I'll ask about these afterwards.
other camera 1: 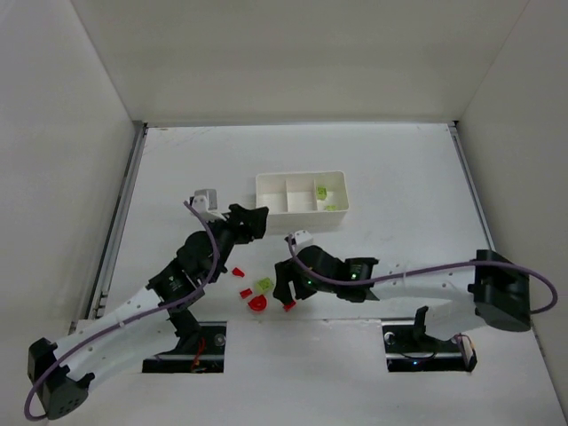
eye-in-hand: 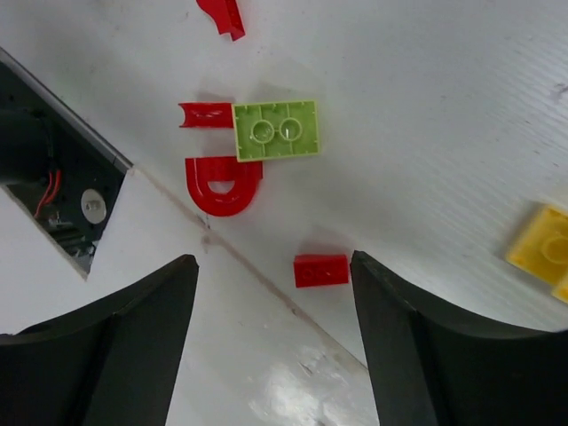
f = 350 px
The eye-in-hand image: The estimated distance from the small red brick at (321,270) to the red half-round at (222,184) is eighty-five millimetres.
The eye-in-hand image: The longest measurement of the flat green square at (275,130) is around forty-six millimetres.
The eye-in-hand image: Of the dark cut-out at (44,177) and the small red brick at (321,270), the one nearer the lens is the small red brick.
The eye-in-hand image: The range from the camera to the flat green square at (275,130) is one hundred ninety-eight millimetres.
